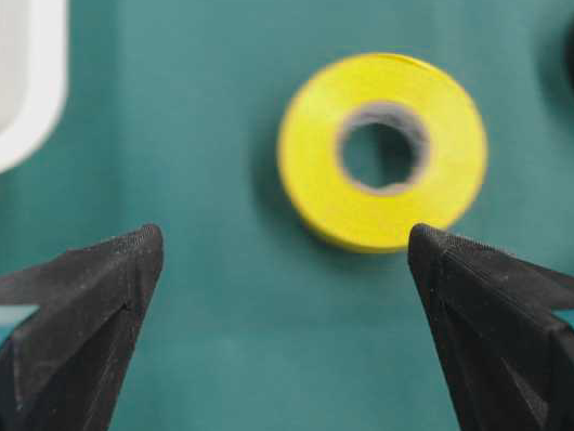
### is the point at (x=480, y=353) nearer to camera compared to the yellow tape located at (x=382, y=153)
Yes.

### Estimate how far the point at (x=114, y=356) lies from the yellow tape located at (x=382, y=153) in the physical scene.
My estimate is 164 millimetres.

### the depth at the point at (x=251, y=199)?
Roughly 269 millimetres from the viewpoint.

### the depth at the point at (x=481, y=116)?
About 278 millimetres from the camera.

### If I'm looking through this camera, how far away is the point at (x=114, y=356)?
Roughly 136 millimetres from the viewpoint.

